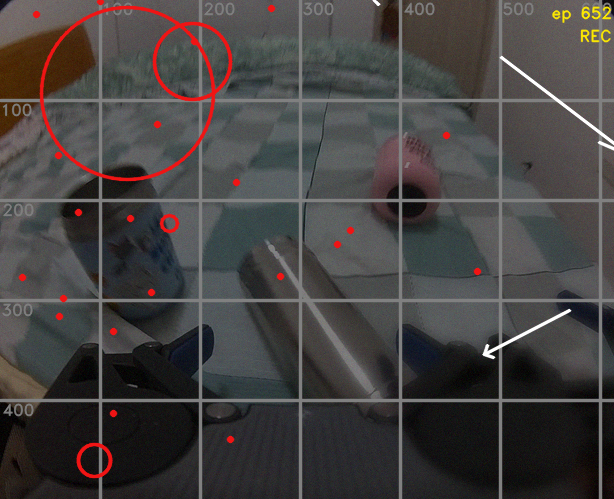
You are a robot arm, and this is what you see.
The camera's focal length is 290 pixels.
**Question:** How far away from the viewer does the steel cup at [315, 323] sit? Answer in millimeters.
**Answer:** roughly 166 mm

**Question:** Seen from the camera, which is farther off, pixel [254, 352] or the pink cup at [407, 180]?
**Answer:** the pink cup at [407, 180]

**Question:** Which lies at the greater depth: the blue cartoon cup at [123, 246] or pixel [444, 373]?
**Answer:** the blue cartoon cup at [123, 246]

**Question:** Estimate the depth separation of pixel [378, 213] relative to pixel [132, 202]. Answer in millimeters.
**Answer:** roughly 167 mm

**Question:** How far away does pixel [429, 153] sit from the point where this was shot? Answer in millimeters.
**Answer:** roughly 321 mm

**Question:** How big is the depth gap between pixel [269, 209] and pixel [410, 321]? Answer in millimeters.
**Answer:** roughly 106 mm

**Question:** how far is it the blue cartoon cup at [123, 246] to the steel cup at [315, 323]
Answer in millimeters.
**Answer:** roughly 136 mm

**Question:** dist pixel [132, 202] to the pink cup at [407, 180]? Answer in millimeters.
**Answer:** roughly 256 mm

